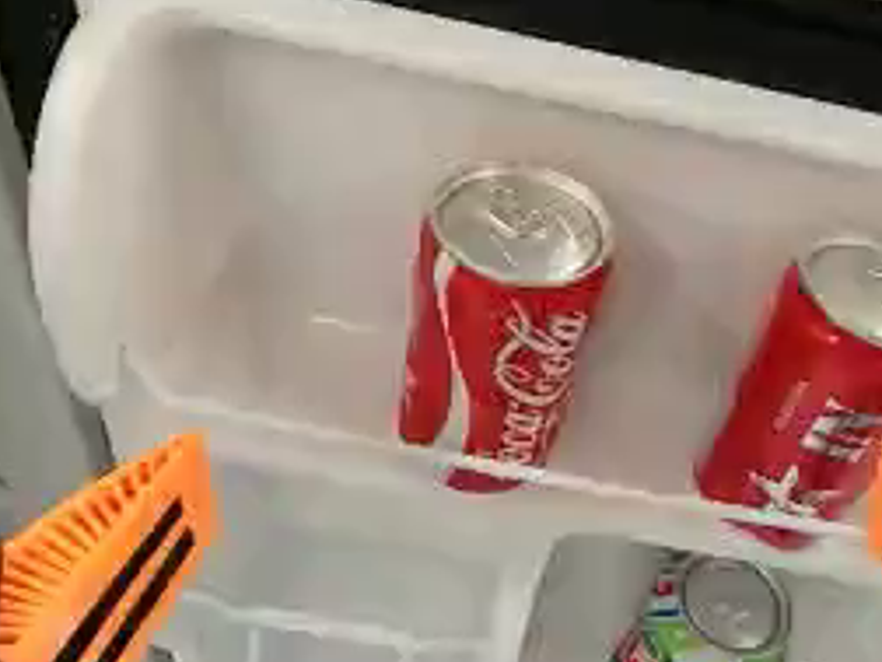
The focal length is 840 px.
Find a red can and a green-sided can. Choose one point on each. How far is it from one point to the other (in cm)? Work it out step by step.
Red can: pixel (512, 246), depth ≈ 23.7 cm
Green-sided can: pixel (708, 642), depth ≈ 36.0 cm
Gap across the image ≈ 18.5 cm
Depth gap = 36.0 - 23.7 = 12.3 cm
Distance = √(gap across the image² + depth gap²) = √(18.5² + 12.3²) = 22.2 cm
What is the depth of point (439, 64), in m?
0.238
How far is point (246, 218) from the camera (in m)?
0.293
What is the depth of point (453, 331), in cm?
24.2
